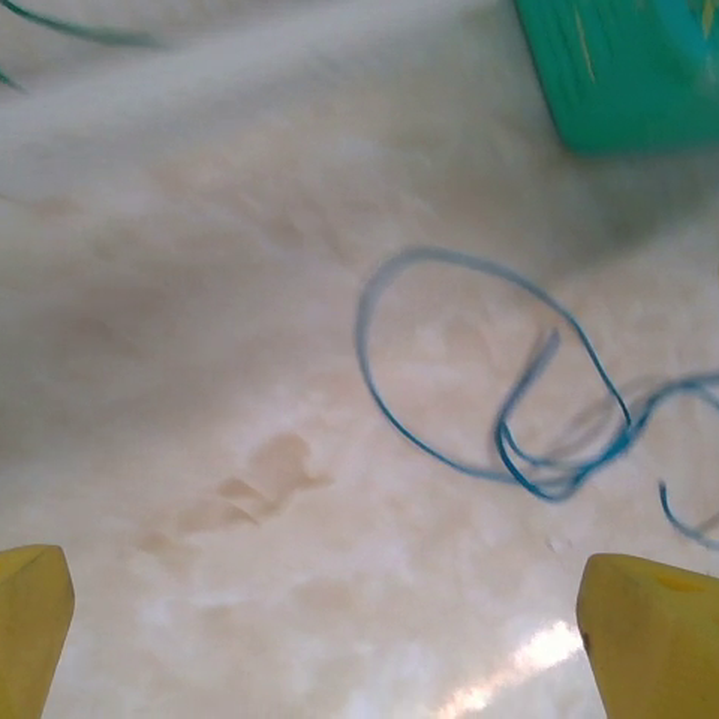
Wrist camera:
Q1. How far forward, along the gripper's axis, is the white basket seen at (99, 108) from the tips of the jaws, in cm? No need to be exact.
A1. 21

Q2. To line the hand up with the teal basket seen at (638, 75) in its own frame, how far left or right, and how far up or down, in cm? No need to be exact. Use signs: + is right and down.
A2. [12, -7]

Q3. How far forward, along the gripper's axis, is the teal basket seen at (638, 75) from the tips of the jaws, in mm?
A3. 186

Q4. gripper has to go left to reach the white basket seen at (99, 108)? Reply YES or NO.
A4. YES

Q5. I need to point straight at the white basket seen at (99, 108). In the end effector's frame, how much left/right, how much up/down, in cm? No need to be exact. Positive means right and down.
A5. [-10, -6]

